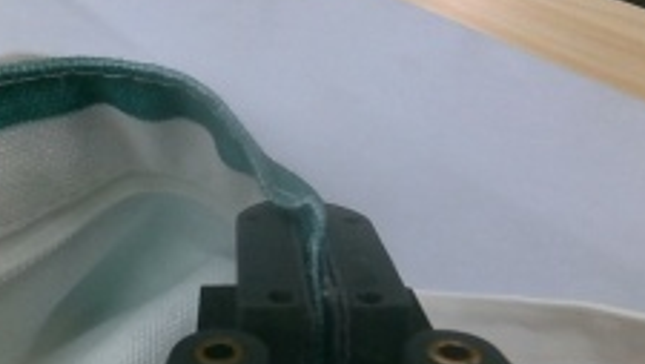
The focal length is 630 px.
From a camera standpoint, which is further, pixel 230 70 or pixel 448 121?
pixel 230 70

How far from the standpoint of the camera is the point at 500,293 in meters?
0.215

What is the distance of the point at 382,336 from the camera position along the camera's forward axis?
0.259 feet

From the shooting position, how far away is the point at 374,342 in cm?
7.9

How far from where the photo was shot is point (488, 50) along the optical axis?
28.7 centimetres

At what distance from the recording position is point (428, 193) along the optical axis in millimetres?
244

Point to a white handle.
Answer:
(637, 356)

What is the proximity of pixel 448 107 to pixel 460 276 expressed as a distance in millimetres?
80

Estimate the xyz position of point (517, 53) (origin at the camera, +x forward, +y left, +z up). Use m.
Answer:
(0.284, -0.083, 0.055)

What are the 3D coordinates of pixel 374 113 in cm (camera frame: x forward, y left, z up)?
(27.2, -2.1, 2.9)

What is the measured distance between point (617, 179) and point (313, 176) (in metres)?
0.110

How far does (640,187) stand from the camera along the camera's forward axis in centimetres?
23.4

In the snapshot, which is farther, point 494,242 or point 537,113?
point 537,113

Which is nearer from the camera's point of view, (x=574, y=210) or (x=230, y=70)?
(x=574, y=210)

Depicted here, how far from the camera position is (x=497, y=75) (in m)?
0.276

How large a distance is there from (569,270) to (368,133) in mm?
94

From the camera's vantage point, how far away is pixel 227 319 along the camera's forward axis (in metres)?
0.084

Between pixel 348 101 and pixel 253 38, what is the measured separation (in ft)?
0.224
